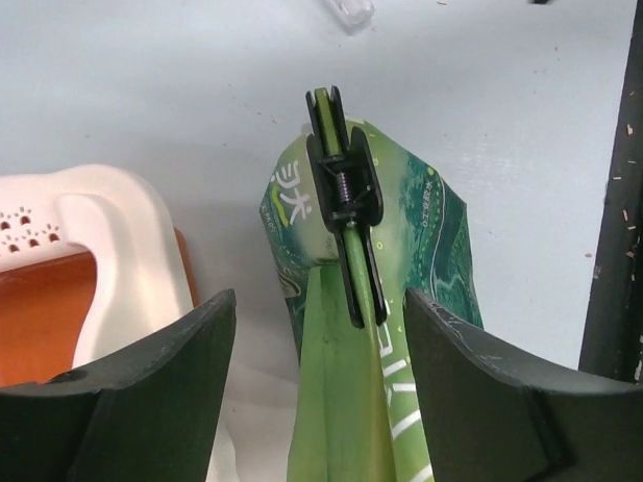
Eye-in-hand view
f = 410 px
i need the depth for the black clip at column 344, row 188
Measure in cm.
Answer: I'd estimate 14.8 centimetres.
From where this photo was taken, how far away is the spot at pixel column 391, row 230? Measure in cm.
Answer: Roughly 18.5 centimetres from the viewpoint.
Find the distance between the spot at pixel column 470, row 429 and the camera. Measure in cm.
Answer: About 8.3 centimetres.
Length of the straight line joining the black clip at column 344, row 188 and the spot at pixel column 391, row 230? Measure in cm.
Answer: Estimated: 4.7 centimetres.
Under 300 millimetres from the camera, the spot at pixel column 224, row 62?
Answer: No.
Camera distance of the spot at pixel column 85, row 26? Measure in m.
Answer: Depth: 0.389 metres.
